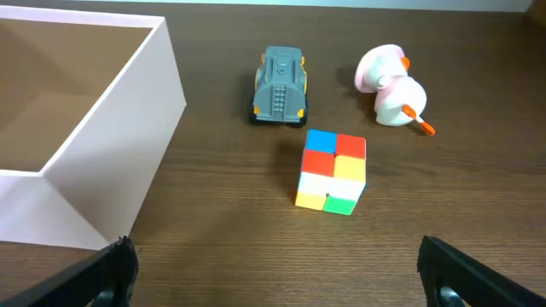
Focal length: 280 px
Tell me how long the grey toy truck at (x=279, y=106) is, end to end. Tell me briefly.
About 7.9 centimetres.
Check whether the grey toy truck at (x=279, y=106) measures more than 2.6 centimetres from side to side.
Yes
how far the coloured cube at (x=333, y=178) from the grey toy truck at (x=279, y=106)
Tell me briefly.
Estimated: 10.2 centimetres.
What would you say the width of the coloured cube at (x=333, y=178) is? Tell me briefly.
The coloured cube at (x=333, y=178): about 4.8 centimetres.
